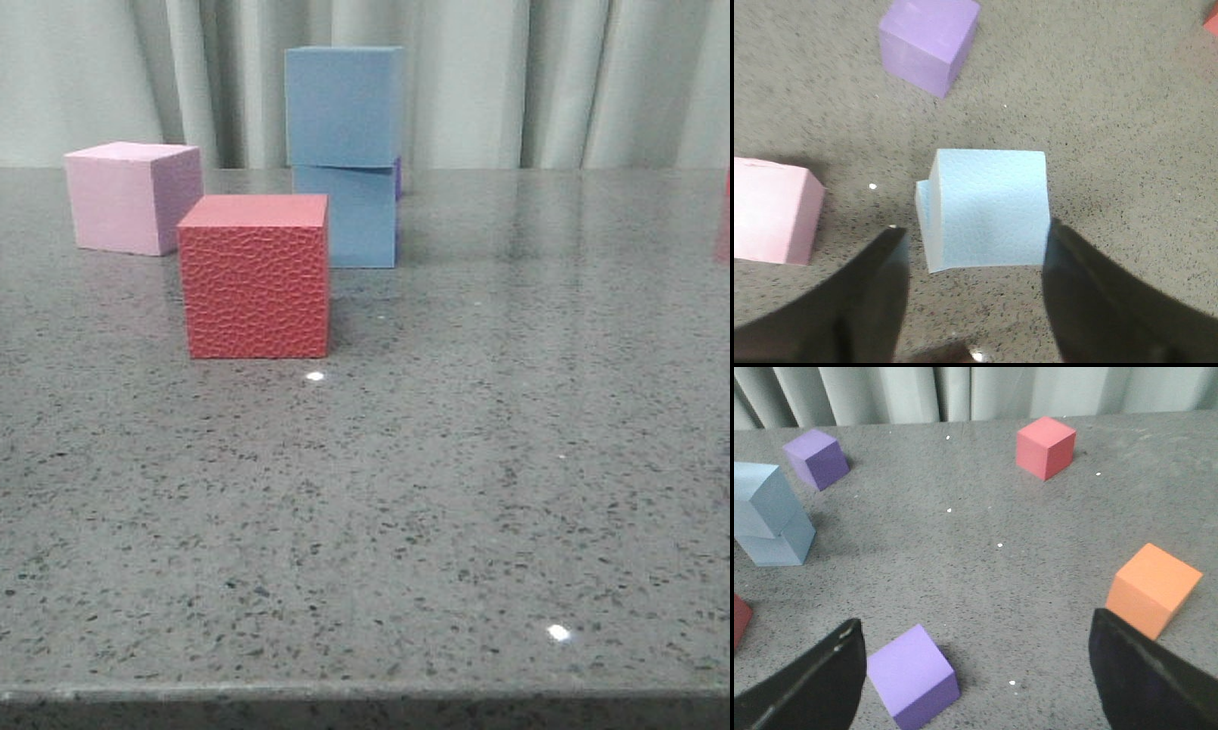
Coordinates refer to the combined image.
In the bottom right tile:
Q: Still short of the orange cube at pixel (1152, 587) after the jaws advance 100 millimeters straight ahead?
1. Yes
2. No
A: 1.
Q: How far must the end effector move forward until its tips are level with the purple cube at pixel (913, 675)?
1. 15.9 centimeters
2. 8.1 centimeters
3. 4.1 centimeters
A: 1.
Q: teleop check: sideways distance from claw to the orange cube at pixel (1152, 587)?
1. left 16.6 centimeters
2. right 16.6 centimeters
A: 2.
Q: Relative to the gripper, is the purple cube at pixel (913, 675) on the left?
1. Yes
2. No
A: 1.
